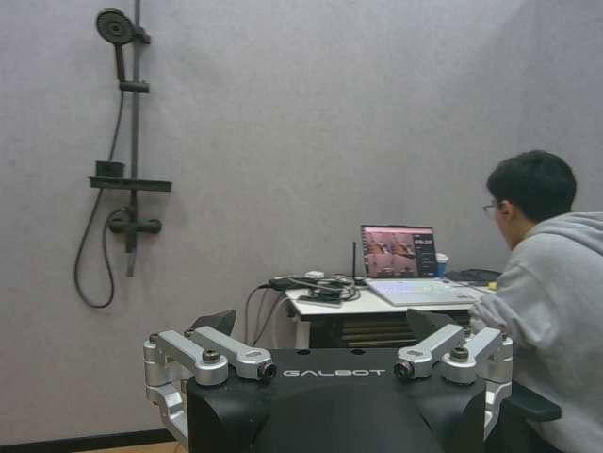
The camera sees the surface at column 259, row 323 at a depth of 168cm.
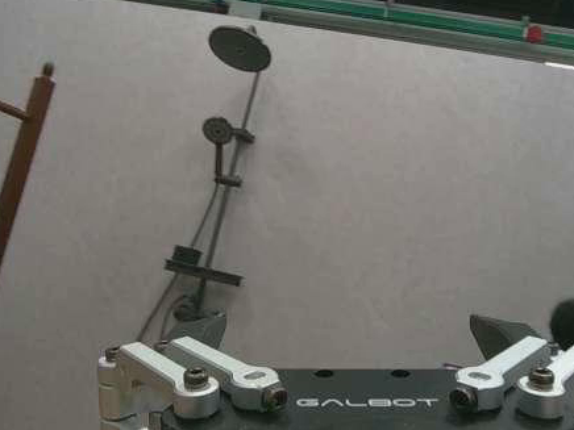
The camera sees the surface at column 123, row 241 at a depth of 214cm.
